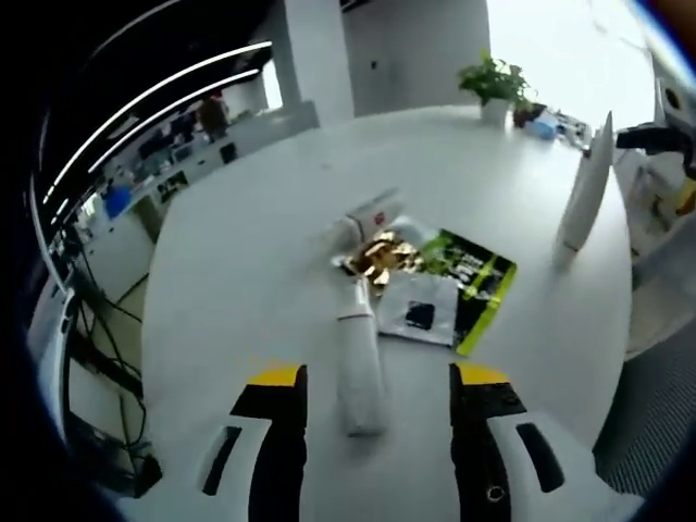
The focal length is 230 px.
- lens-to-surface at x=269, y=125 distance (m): 0.881
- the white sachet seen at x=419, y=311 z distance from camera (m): 0.183
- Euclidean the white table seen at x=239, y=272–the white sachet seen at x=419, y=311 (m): 0.216
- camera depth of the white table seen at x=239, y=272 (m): 0.254
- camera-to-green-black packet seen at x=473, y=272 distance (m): 0.207
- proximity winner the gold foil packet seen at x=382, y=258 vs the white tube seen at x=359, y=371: white tube
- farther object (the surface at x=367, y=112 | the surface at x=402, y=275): surface at x=367, y=112
